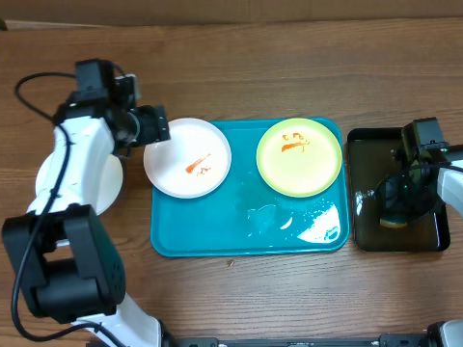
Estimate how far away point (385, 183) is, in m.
0.80
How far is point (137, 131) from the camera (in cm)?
77.3
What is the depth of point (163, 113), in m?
0.81
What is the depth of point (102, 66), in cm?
69.4
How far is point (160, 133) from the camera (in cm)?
81.0
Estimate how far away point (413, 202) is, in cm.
76.0
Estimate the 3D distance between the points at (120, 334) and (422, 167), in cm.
47.6
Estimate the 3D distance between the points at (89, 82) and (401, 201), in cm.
56.0
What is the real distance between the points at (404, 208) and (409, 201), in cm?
2.5
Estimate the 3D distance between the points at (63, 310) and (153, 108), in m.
0.43
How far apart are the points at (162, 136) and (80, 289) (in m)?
0.39
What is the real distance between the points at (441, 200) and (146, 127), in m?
0.55
